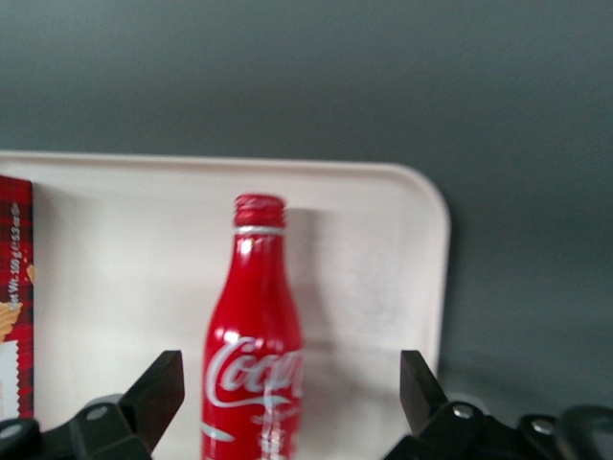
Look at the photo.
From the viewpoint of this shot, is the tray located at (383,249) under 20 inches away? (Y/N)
Y.

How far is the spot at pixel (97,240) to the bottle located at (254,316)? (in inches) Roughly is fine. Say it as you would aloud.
Seven inches.

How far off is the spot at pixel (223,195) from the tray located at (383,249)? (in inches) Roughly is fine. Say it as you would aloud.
Five inches.

